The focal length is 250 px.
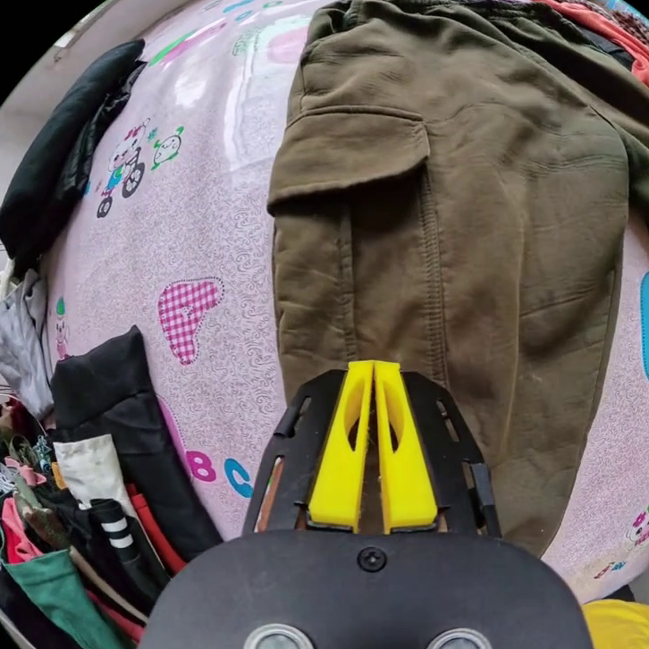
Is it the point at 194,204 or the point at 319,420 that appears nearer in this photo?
the point at 319,420

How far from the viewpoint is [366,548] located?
4.0cm

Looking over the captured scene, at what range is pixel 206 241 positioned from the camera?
9.40 inches

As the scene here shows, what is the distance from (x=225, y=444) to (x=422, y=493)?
0.750 feet

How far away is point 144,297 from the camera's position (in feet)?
0.88

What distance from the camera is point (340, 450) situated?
7.4cm

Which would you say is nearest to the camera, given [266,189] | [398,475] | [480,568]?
[480,568]

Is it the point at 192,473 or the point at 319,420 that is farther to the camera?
the point at 192,473

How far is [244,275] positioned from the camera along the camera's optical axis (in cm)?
22.4

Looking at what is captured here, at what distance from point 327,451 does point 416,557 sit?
4.3 centimetres

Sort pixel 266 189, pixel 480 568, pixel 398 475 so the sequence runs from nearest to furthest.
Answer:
1. pixel 480 568
2. pixel 398 475
3. pixel 266 189

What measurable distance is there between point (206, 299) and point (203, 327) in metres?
0.03

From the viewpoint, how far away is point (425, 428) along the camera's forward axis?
0.256 feet

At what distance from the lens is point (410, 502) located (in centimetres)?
5.4

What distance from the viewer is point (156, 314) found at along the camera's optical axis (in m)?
0.26

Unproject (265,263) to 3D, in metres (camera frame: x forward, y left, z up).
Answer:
(0.216, 0.051, 0.054)

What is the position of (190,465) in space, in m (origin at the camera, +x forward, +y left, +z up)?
(0.251, 0.169, -0.159)

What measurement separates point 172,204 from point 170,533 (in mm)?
406

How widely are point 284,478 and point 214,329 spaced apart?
0.640ft

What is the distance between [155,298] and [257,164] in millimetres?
180

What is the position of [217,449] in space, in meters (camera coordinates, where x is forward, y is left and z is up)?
(0.234, 0.118, -0.125)

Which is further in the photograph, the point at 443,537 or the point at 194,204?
the point at 194,204

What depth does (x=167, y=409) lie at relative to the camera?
257 mm
